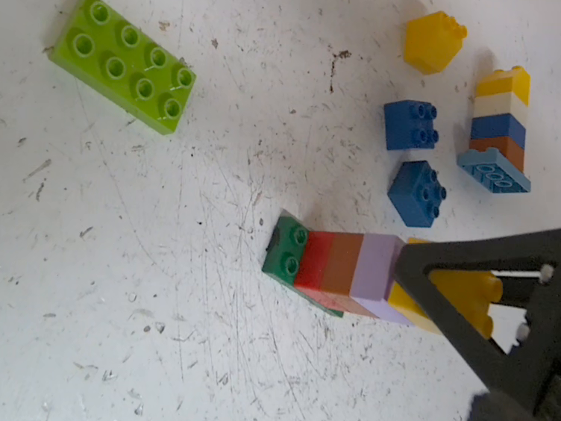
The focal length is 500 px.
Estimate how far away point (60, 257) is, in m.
0.207
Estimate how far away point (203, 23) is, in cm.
26.4
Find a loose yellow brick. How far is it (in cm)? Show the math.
Location: (433, 42)
Endpoints: (407, 23), (454, 57)
Apparent size = √((454 − 407)² + (57 − 23)²) = 58 px
Actual size ≈ 4.2 cm
Depth = focal length × actual size / apparent size = 500 × 4.2 / 58 = 36.2 cm
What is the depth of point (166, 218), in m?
0.239
